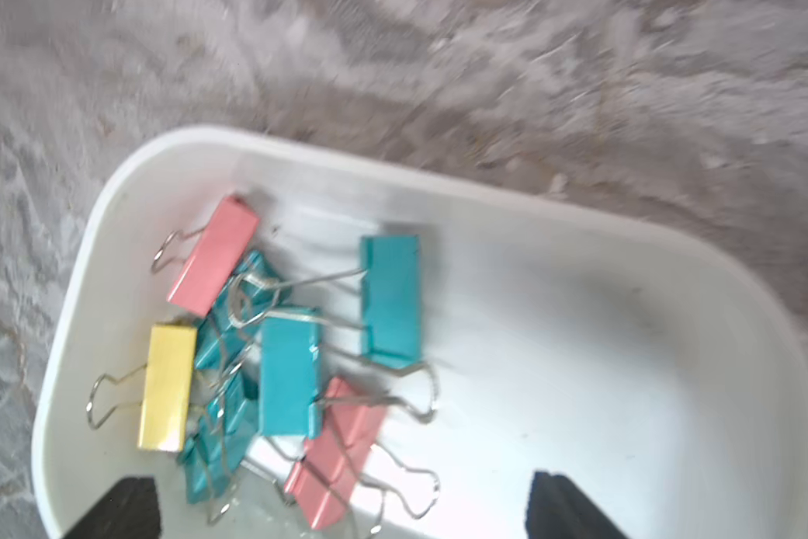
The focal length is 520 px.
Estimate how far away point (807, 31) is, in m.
0.21
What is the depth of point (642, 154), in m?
0.22
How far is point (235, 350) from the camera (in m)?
0.23
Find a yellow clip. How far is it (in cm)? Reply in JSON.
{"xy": [172, 339], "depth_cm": 23.3}
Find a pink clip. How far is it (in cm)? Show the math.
Pixel: (327, 472)
Opposite edges: (306, 518), (355, 402)
Apparent span = √((355 − 306)² + (518 − 402)²) = 126 px
True span ≈ 5.0 cm
Depth = focal length × true span / apparent span = 520 × 5.0 / 126 = 20.6 cm
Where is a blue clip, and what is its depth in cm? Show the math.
Pixel: (292, 326)
Opposite edges: (290, 307), (290, 434)
Apparent span = 434 − 307 = 127 px
True span ≈ 5.1 cm
Depth = focal length × true span / apparent span = 520 × 5.1 / 127 = 20.9 cm
